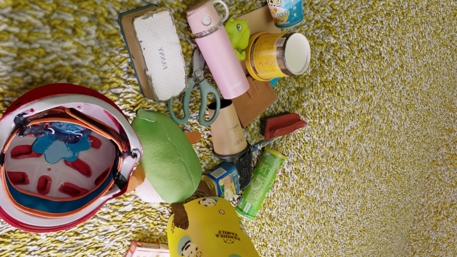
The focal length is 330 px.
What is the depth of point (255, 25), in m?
0.79
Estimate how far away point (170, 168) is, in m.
0.61
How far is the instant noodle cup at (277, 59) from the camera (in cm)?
76.8
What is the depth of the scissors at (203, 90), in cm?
71.7
